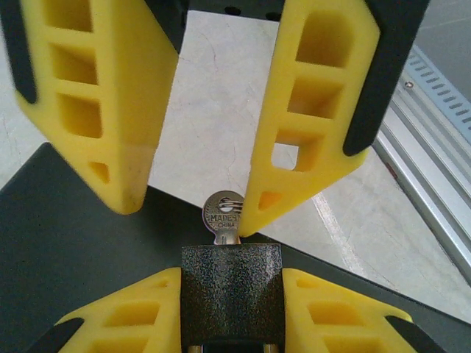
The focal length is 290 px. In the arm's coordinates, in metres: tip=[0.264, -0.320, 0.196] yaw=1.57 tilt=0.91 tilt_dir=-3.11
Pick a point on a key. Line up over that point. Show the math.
Key: pixel (223, 206)
Going straight down, the gripper lands at: (233, 286)
Gap right in the picture ≈ -0.003 m
Gap up in the picture ≈ 0.027 m
Picture right, in the arm's axes = (cos(yaw), sin(yaw)) = (cos(1.57), sin(1.57)) = (0.001, 1.000)
Picture up, in the arm's axes = (-sin(yaw), cos(yaw)) = (-1.000, 0.001)
Move = gap right × picture right + gap up × picture up = -0.003 × (0.001, 1.000) + 0.027 × (-1.000, 0.001) = (-0.027, -0.003) m
Goal = tip + move = (0.264, -0.320) + (-0.027, -0.003) = (0.237, -0.323) m
Length of the move = √((-0.027)² + (-0.003)²) = 0.027 m
Lined up before moving (within 0.02 m)? 0.027 ≥ 0.02, so no
